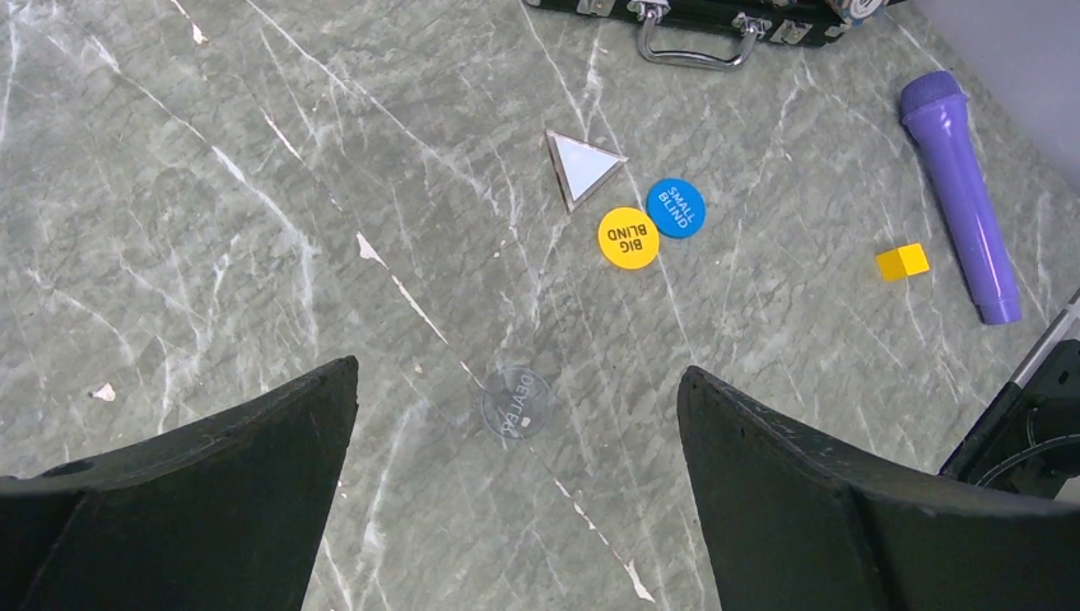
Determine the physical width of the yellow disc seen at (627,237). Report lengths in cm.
5.1 cm.
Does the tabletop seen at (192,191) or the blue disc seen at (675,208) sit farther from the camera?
The blue disc.
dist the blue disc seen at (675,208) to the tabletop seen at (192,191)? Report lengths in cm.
35.0 cm.
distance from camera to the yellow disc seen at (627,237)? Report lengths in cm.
42.5 cm.
